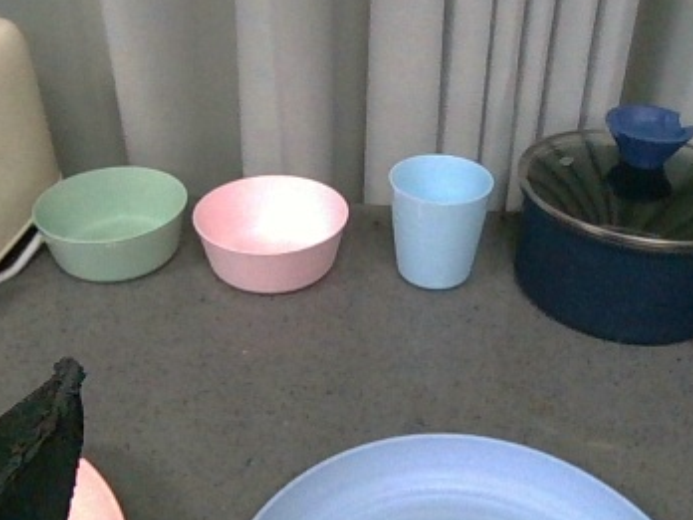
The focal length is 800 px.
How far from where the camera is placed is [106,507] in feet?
1.271

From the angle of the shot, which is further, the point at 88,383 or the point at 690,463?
the point at 88,383

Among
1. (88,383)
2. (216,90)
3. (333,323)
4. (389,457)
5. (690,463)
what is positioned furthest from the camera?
(216,90)

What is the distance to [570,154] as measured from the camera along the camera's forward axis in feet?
1.952

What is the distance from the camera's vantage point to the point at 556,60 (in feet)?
2.013

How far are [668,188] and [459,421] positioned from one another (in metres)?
0.227

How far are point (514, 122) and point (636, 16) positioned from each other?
0.121m

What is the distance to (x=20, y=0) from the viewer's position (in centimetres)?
65.0

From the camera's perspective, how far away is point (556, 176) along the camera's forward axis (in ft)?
1.867

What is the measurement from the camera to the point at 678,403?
0.501 m

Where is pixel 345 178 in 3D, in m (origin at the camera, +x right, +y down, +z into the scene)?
(-0.001, -0.075, 0.720)

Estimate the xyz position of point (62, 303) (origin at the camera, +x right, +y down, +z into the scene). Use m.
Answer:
(-0.207, 0.032, 0.576)

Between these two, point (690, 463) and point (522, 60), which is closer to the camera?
point (690, 463)

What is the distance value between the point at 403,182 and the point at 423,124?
0.073 meters

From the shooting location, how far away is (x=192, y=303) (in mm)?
578

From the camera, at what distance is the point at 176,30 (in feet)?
2.115

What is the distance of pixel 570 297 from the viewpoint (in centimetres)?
55.1

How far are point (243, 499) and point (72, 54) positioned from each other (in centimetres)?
43.5

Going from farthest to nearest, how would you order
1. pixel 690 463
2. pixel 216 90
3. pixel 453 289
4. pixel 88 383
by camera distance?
pixel 216 90
pixel 453 289
pixel 88 383
pixel 690 463

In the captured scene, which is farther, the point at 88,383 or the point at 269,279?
the point at 269,279

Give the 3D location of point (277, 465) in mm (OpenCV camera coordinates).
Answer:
(-39, 116, 455)

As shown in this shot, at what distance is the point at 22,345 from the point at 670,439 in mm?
419

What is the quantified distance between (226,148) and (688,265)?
0.400 meters
